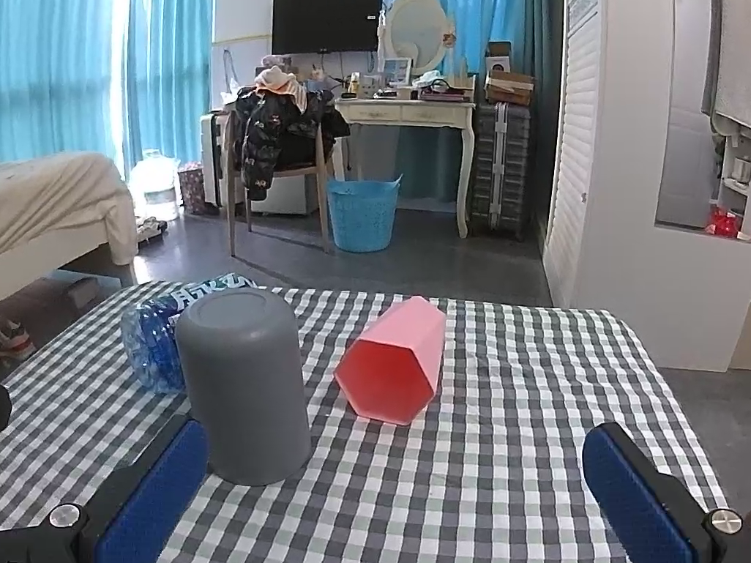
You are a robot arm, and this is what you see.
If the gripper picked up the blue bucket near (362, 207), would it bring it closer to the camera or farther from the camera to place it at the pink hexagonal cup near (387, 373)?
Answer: closer
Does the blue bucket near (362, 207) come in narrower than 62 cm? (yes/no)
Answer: yes
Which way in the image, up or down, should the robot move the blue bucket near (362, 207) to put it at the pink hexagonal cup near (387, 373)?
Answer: down
